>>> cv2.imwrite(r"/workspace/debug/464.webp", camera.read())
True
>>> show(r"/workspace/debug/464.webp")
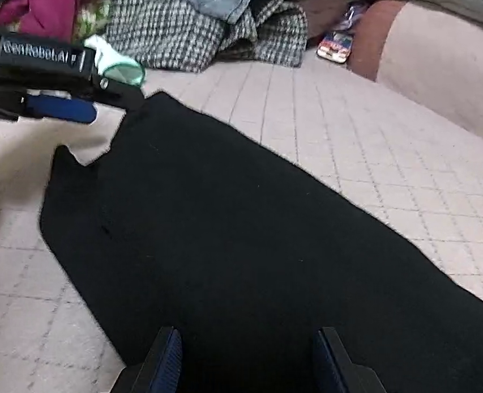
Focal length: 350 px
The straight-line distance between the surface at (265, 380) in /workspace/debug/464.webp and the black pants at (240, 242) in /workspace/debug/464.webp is 2.7 inches.
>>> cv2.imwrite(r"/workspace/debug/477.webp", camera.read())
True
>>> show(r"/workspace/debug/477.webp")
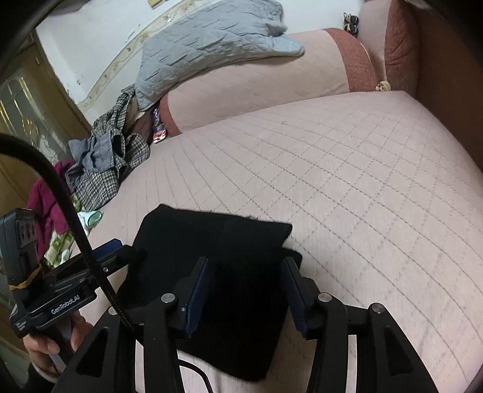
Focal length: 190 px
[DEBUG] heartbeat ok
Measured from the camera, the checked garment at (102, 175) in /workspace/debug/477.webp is 19.9 inches away.
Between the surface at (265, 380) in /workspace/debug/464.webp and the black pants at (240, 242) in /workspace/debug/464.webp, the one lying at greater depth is the black pants at (240, 242) in /workspace/debug/464.webp.
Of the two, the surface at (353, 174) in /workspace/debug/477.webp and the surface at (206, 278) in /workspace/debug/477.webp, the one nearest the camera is the surface at (206, 278) in /workspace/debug/477.webp.
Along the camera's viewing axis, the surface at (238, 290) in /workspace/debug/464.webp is 5.7 inches out.
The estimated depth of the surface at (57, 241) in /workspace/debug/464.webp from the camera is 7.3 inches.
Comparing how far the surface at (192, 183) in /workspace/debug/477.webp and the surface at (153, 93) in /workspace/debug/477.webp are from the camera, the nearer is the surface at (192, 183) in /workspace/debug/477.webp.
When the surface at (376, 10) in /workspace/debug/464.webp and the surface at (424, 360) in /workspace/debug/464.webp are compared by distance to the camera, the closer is the surface at (424, 360) in /workspace/debug/464.webp.
